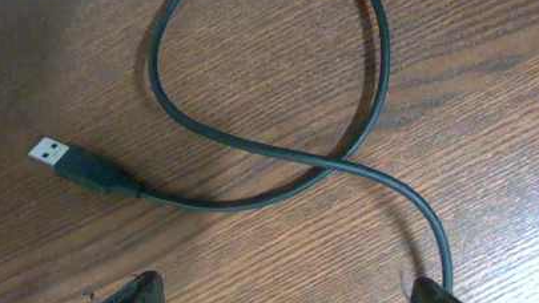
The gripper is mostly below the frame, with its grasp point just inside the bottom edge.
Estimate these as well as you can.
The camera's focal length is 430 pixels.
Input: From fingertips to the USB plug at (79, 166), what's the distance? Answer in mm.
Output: Roughly 134 millimeters.
